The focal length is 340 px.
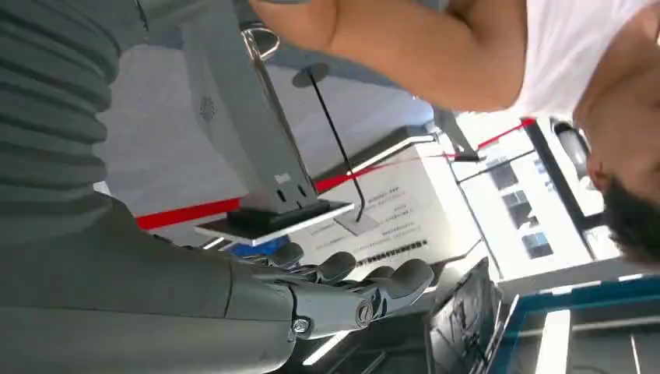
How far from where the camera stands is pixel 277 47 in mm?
2076
